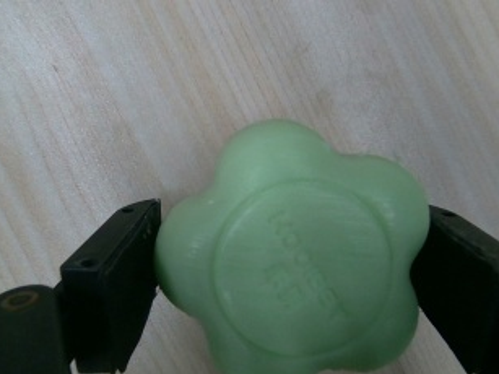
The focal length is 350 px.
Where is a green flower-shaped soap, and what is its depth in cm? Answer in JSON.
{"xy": [293, 262], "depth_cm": 6.8}
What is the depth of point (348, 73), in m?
0.107
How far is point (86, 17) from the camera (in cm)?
10.3
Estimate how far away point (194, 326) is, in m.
0.113
